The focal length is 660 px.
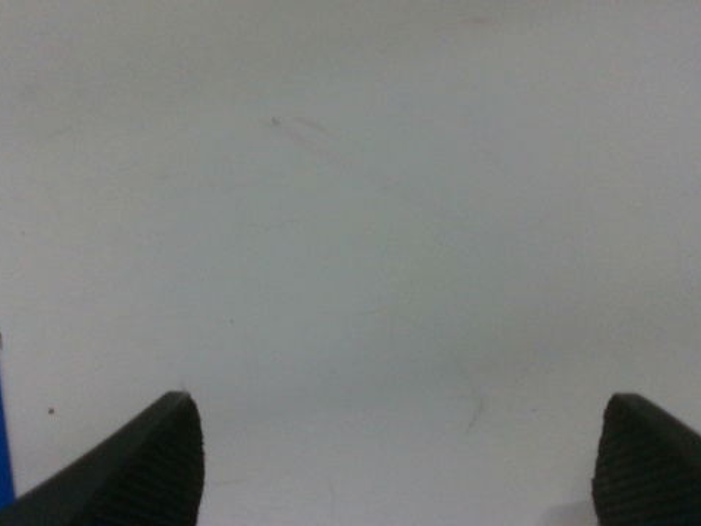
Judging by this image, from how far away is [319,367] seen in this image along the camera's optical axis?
0.335 meters

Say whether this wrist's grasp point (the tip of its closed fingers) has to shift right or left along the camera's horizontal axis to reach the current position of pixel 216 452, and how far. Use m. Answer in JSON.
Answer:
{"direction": "left", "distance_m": 0.076}

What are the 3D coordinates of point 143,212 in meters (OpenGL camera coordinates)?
(-0.113, 0.027, -0.364)

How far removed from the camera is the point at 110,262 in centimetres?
36.1

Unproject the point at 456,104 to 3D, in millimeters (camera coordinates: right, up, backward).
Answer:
(56, 84, -351)

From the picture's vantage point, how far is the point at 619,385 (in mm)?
315

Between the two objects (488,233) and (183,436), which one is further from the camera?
(488,233)

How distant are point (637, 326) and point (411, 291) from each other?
0.111 meters

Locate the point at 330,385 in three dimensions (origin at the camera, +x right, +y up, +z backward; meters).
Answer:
(-0.010, -0.061, -0.333)

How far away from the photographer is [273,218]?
35.3 centimetres

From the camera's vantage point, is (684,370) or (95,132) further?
(95,132)

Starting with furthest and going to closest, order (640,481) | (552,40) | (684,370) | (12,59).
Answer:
1. (12,59)
2. (552,40)
3. (684,370)
4. (640,481)

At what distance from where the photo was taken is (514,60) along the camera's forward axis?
0.350 metres

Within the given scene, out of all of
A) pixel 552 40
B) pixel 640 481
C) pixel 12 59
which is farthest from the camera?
pixel 12 59

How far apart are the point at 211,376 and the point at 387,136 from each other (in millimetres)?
156

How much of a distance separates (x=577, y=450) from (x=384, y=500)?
95 millimetres

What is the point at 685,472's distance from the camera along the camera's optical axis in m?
0.088

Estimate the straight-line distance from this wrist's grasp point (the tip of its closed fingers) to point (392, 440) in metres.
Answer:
0.214

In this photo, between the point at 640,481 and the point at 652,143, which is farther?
the point at 652,143

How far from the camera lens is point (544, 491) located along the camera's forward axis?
1.025 ft

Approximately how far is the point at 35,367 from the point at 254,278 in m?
0.126

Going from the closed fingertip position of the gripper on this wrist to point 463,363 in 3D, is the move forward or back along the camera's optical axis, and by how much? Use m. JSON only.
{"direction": "forward", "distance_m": 0.208}

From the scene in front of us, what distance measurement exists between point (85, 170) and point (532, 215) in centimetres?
24.5

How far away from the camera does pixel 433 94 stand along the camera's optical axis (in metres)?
0.353

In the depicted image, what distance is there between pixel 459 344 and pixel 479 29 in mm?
169

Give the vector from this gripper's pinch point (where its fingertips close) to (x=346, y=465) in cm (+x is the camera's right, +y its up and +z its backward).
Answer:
(-1.1, -6.8, -20.7)

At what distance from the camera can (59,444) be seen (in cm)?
34.7
